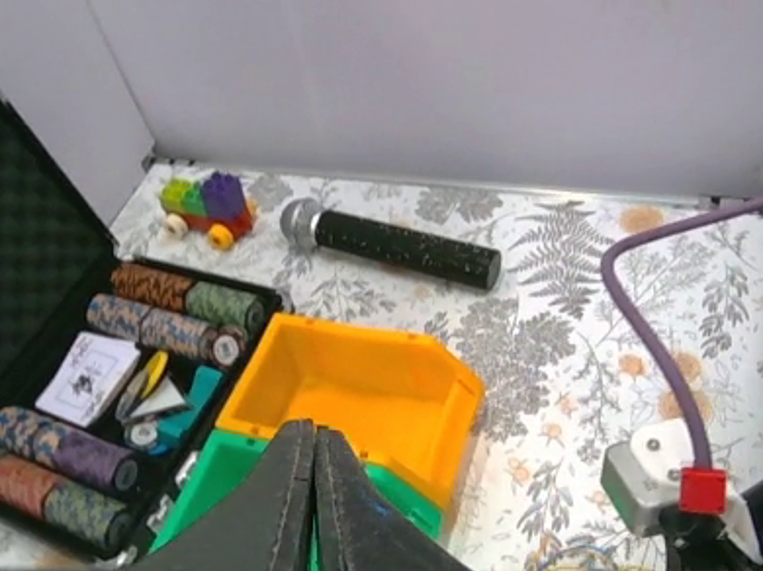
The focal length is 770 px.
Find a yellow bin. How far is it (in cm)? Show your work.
Position in the image: (396, 392)
Endpoints: (253, 357), (470, 435)
Span in pixels = √((470 - 253)² + (435 - 357)²) = 231 px
Actual span ≈ 18.5 cm
Depth = focal length · actual span / span in pixels = 770 · 18.5 / 231 = 61.7 cm
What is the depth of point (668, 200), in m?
0.774
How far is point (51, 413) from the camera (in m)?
0.709
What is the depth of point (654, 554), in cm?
54.4
